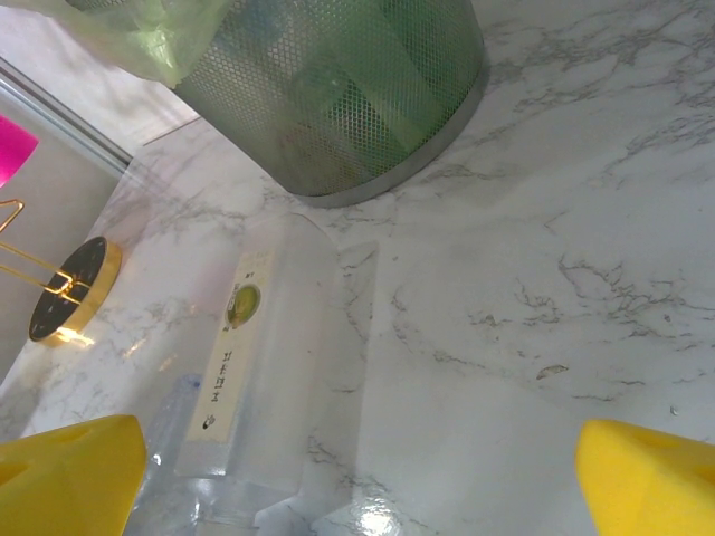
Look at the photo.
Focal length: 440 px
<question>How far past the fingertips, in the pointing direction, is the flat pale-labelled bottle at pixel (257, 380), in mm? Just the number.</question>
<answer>128</answer>
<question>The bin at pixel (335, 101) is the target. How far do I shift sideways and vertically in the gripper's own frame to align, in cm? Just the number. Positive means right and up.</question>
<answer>[-1.7, 5.4]</answer>
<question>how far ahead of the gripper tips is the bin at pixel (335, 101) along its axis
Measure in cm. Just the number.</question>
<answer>22.4</answer>
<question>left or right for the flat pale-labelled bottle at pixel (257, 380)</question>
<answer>left</answer>
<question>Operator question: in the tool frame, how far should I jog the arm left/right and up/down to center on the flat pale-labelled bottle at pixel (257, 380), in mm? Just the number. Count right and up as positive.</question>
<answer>[-58, -86]</answer>
